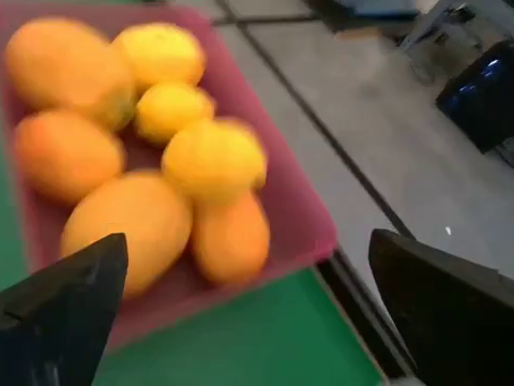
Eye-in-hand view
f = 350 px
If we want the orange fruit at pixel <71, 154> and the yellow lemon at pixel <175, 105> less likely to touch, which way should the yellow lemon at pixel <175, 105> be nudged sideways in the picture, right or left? Right.
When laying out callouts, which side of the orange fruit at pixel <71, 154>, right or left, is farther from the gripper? Left.
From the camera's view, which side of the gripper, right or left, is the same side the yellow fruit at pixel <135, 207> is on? Left.
